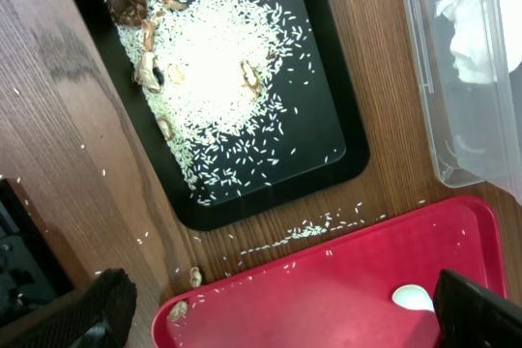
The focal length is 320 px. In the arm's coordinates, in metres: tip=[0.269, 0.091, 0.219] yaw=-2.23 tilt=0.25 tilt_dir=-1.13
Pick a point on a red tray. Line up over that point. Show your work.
Red tray: pixel (306, 301)
Where the gripper would land: (257, 155)
Error right in the picture ≈ 0.057 m
Error up in the picture ≈ -0.176 m
Picture right, in the arm's axes = (cos(yaw), sin(yaw)) = (cos(-2.23), sin(-2.23)) = (-0.612, -0.790)
Picture up, in the arm's axes = (-sin(yaw), cos(yaw)) = (0.790, -0.612)
Move = error right × picture right + error up × picture up = 0.057 × (-0.612, -0.790) + (-0.176) × (0.790, -0.612) = (-0.174, 0.063) m
New position = tip + move = (0.269, 0.091) + (-0.174, 0.063) = (0.095, 0.154) m
Length of the move = √((-0.174)² + 0.063²) = 0.185 m
Already lined up (within 0.02 m)? 0.185 ≥ 0.02, so no
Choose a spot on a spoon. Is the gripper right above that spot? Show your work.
Spoon: pixel (412, 298)
Where the gripper would land: (257, 155)
Error right in the picture ≈ 0.187 m
Error up in the picture ≈ -0.180 m
Picture right, in the arm's axes = (cos(yaw), sin(yaw)) = (cos(-2.23), sin(-2.23)) = (-0.612, -0.790)
Picture up, in the arm's axes = (-sin(yaw), cos(yaw)) = (0.790, -0.612)
Move = error right × picture right + error up × picture up = 0.187 × (-0.612, -0.790) + (-0.180) × (0.790, -0.612) = (-0.257, -0.038) m
New position = tip + move = (0.269, 0.091) + (-0.257, -0.038) = (0.012, 0.053) m
Length of the move = √((-0.257)² + (-0.038)²) = 0.260 m
Lined up (within 0.02 m)? 0.260 ≥ 0.02, so no
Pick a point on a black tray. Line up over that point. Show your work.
Black tray: pixel (324, 130)
Where the gripper would land: (257, 155)
Error right in the picture ≈ 0.067 m
Error up in the picture ≈ 0.024 m
Picture right, in the arm's axes = (cos(yaw), sin(yaw)) = (cos(-2.23), sin(-2.23)) = (-0.612, -0.790)
Picture up, in the arm's axes = (-sin(yaw), cos(yaw)) = (0.790, -0.612)
Move = error right × picture right + error up × picture up = 0.067 × (-0.612, -0.790) + 0.024 × (0.790, -0.612) = (-0.022, -0.068) m
New position = tip + move = (0.269, 0.091) + (-0.022, -0.068) = (0.247, 0.023) m
Length of the move = √((-0.022)² + (-0.068)²) = 0.071 m
Already lined up (within 0.02 m)? 0.071 ≥ 0.02, so no
